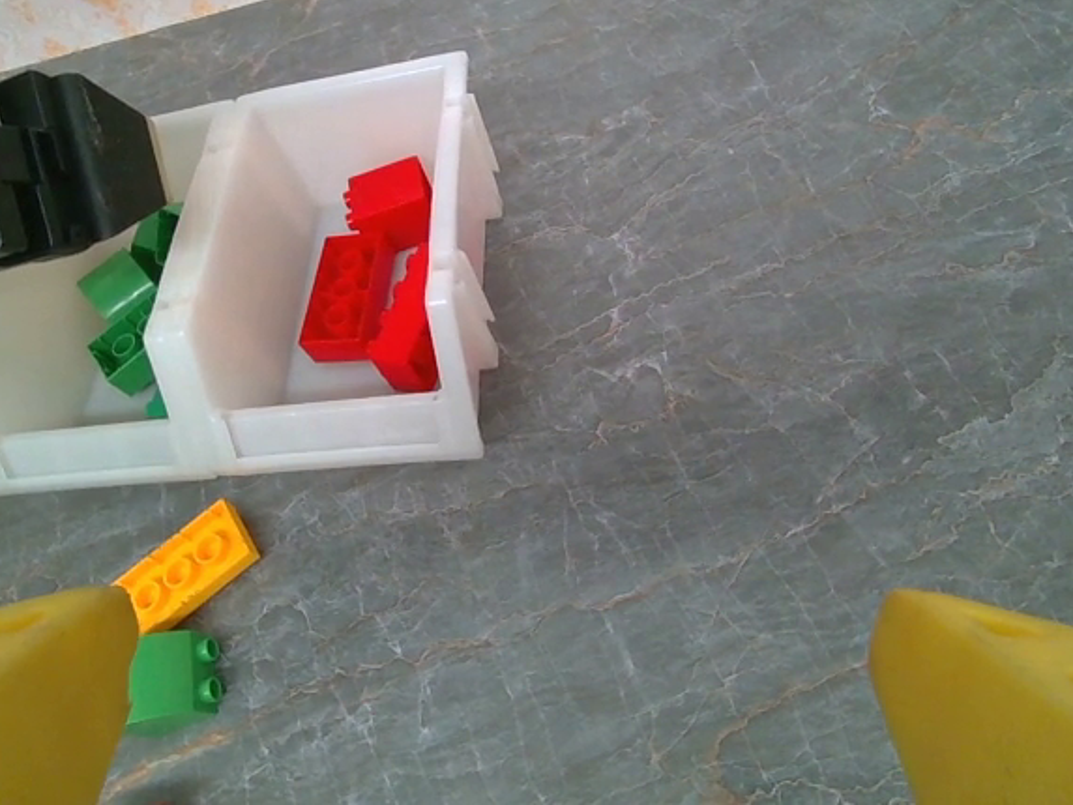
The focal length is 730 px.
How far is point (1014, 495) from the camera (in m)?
0.258
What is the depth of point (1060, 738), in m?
0.064
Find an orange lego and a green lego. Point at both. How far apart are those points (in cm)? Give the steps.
Orange lego: at (188, 564), depth ~ 31.2 cm
Green lego: at (171, 676), depth ~ 28.1 cm
Offset across the image ~ 3.5 cm
Depth offset = 31.2 - 28.1 = 3.1 cm
Total distance = sqrt(offset across the image**2 + depth offset**2) = sqrt(3.5**2 + 3.1**2) = 4.7 cm
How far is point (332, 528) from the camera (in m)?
0.319
